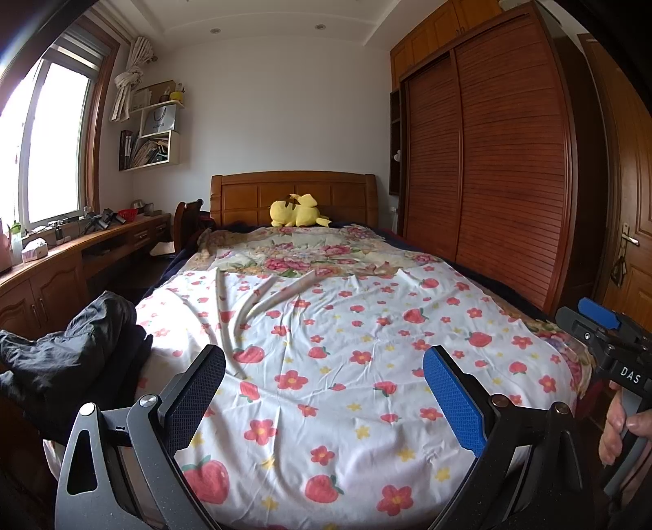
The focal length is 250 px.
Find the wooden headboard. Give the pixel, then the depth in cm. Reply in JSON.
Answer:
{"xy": [292, 188], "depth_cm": 293.6}

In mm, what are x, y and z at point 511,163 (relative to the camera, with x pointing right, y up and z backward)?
(1024, 611, -1001)

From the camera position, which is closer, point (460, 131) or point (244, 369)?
point (244, 369)

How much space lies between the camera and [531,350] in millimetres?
568

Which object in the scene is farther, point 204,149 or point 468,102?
point 204,149

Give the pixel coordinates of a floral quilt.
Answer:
(309,252)

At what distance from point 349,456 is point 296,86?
380.4 centimetres

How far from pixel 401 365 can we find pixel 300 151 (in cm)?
317.3

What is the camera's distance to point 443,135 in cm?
161.1

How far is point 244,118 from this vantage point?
2.855m

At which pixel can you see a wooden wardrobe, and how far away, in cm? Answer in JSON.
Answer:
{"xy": [489, 171], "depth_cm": 120.0}

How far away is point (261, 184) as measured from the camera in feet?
9.462

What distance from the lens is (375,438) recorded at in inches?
15.58

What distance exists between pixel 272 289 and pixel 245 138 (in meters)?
2.853

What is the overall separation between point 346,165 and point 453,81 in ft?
6.656

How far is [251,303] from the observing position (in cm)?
89.6

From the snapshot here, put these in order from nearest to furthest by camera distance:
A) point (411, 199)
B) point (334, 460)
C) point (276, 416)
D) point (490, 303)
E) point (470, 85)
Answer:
1. point (334, 460)
2. point (276, 416)
3. point (490, 303)
4. point (470, 85)
5. point (411, 199)

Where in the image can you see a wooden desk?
(69, 261)

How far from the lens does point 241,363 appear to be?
0.598 m

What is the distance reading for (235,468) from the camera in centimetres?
32.2

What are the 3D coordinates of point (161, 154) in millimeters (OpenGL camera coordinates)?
(-2360, 1743, -2772)
